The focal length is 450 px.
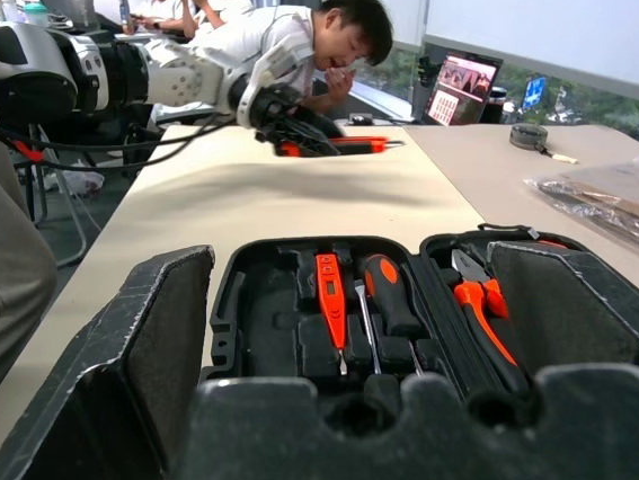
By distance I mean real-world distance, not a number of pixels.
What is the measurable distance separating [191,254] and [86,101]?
359 mm

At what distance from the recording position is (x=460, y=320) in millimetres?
280

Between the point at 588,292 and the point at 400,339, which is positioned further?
the point at 400,339

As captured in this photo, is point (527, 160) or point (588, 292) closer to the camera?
point (588, 292)

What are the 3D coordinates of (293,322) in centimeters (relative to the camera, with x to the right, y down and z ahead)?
(-1.8, 5.7, 30.7)

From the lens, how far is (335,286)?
1.033 ft

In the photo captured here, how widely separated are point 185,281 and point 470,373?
8.06 inches

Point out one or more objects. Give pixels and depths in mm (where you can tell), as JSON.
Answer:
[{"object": "open case", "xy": [263, 317], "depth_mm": 310}, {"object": "knife", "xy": [346, 147]}]

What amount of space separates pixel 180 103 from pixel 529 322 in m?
0.45

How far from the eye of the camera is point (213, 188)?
50.1cm

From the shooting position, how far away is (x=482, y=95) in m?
1.05

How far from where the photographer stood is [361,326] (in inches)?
11.23

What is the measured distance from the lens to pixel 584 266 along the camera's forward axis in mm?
71

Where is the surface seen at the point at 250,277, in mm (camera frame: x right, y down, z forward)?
(-52, 29, 339)

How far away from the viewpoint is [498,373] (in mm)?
245

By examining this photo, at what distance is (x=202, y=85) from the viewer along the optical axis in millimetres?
469

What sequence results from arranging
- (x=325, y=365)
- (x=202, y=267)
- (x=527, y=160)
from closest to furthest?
(x=202, y=267) < (x=325, y=365) < (x=527, y=160)

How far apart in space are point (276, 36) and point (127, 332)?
1209 mm
